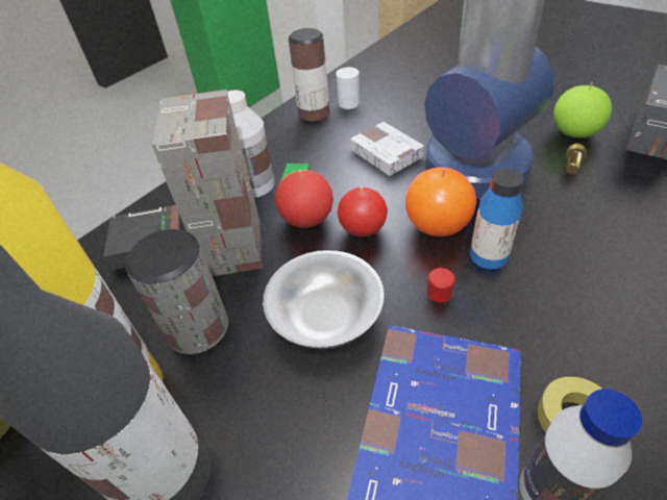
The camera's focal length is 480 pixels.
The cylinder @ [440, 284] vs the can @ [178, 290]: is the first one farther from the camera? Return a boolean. true
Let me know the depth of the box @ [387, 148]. 0.683 m
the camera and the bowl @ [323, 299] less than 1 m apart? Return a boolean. true
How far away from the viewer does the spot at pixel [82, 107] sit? 2.279 m
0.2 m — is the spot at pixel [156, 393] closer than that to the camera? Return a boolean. false
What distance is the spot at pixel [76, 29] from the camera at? 2.201 m
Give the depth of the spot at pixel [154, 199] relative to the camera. 0.673 m
